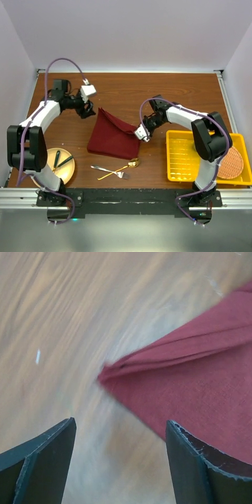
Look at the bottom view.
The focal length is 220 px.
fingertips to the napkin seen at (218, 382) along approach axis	97 mm
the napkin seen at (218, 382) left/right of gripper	right
